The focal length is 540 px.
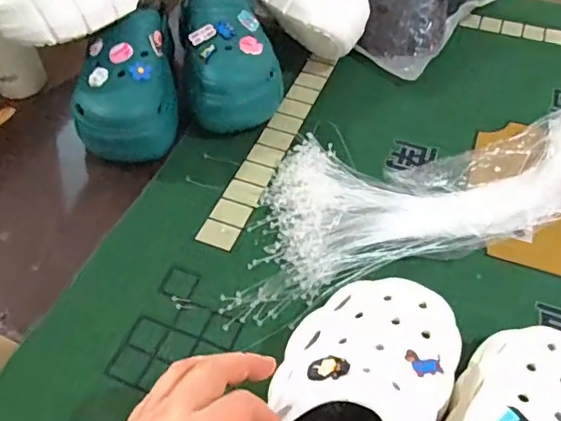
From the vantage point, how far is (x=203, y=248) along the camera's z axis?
0.53 meters

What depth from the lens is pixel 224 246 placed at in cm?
53.3

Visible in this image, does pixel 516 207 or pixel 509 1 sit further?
pixel 509 1

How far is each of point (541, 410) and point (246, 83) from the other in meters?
0.42

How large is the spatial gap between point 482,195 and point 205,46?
0.34 metres

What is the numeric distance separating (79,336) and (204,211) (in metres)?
0.17

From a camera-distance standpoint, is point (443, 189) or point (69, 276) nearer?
point (69, 276)

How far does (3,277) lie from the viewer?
499 millimetres

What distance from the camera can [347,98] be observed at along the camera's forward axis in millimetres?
663

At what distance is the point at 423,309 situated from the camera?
0.40m

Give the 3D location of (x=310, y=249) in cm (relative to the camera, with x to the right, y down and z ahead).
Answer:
(2.9, 3.7, 51.1)

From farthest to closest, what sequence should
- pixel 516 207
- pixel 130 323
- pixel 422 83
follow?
pixel 422 83, pixel 516 207, pixel 130 323

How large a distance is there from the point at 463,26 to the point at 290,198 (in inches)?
17.21

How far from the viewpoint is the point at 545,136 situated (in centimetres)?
59.5

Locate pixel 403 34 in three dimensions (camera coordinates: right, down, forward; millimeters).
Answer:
(163, -234, 704)

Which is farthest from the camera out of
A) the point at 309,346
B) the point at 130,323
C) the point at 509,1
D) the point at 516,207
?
the point at 509,1

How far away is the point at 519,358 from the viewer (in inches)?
15.10

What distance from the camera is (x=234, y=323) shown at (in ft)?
1.55

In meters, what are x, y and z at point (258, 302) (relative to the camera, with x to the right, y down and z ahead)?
(-0.020, 0.082, 0.486)

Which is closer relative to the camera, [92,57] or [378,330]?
[378,330]

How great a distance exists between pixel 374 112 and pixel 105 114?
1.034 ft

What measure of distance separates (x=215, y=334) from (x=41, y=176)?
27.9 centimetres

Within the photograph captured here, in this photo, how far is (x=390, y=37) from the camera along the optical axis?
0.71 m
